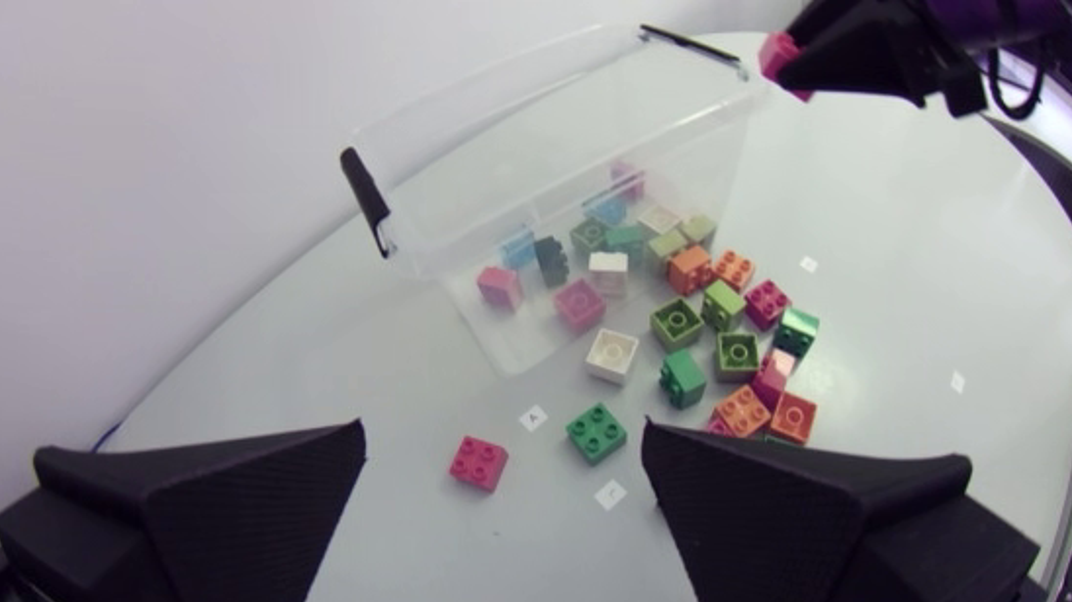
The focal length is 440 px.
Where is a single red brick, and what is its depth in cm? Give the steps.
Location: (478, 464)
Opposite edges: (454, 453), (501, 473)
Apparent size = sqrt((501 - 454)**2 + (473 - 453)**2) = 51 px
Physical size ~ 3.7 cm
Depth = focal length * physical size / apparent size = 440 * 3.7 / 51 = 31.9 cm
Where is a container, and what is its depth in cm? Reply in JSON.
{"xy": [484, 145], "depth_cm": 36.8}
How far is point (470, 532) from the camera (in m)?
0.293
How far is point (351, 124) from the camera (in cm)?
49.0
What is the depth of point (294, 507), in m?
0.070
